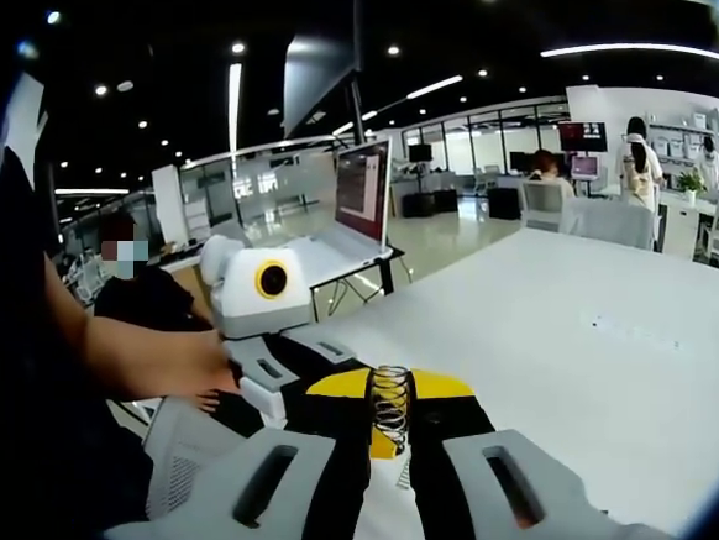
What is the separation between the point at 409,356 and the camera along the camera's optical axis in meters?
0.464

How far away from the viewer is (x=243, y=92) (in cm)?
316.9

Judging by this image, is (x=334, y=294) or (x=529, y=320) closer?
(x=529, y=320)

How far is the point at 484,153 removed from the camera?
488.9 cm

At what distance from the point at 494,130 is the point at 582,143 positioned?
2993 mm

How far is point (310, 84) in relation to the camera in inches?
18.61

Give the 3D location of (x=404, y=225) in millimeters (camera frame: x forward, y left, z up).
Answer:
(4848, -846, 839)

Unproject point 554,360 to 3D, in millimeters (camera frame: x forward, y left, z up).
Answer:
(340, -329, -162)

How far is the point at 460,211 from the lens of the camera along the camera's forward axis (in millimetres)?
5118

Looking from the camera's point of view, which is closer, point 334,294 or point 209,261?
point 209,261

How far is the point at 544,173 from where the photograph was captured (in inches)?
68.99

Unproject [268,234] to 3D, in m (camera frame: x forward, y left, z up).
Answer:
(4.648, 1.694, 0.647)

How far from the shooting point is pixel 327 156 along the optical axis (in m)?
5.121

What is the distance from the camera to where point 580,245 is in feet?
2.414

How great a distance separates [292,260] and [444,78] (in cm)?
516.0

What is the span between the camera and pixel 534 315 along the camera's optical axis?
0.470 m

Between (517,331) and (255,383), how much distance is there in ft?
1.588

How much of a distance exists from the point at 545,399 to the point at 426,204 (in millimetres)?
5191

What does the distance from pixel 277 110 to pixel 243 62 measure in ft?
6.043

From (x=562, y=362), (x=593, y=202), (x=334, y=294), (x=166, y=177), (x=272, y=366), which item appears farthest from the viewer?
(x=166, y=177)

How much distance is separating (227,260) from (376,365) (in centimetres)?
36.0

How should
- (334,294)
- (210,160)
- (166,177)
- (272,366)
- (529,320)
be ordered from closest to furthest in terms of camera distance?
1. (272,366)
2. (529,320)
3. (334,294)
4. (166,177)
5. (210,160)

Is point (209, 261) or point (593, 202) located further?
point (593, 202)
